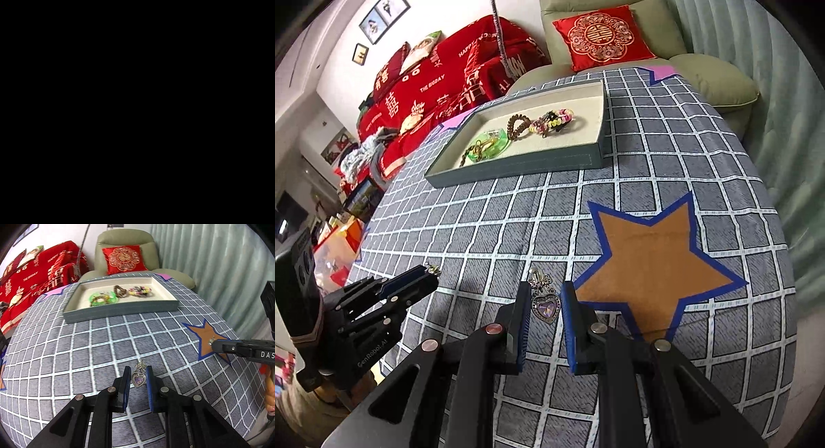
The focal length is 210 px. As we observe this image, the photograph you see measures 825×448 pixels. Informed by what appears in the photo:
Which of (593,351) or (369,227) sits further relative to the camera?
(369,227)

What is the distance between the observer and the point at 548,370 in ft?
0.45

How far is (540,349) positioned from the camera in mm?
148

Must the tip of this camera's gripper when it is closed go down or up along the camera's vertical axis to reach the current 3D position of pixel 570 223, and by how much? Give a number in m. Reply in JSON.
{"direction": "up", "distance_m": 0.049}

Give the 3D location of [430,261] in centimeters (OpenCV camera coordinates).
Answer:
(-14.8, 3.3, 24.7)

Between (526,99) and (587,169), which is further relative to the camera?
(526,99)

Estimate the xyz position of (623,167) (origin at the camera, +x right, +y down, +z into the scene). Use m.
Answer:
(0.086, -0.074, 0.210)

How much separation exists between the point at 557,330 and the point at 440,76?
6.396ft

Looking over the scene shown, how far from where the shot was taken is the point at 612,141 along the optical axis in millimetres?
239

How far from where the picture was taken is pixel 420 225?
0.977ft

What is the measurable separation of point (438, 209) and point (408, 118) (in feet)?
6.04

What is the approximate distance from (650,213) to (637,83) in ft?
1.08

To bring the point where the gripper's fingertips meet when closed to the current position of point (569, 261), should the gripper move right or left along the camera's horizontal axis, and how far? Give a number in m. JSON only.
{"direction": "right", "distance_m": 0.020}

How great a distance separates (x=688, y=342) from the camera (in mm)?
110

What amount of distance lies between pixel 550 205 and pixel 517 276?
3.13 inches

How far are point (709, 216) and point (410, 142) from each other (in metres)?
1.65

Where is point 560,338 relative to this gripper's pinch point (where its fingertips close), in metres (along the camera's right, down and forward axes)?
(0.011, 0.042, 0.019)

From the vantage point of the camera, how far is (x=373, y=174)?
1.42 m

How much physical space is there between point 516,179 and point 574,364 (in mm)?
234

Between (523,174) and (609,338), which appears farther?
(523,174)

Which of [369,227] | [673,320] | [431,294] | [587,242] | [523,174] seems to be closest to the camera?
[673,320]

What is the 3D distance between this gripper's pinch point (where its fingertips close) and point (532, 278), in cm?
5.5

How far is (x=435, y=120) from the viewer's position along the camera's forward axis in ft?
3.37

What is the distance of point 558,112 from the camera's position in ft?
0.96

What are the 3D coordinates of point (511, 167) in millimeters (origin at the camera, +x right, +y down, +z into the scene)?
(-40, -85, 252)

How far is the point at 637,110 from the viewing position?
26.3cm

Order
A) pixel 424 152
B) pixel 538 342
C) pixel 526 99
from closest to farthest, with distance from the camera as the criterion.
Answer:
pixel 538 342 → pixel 526 99 → pixel 424 152
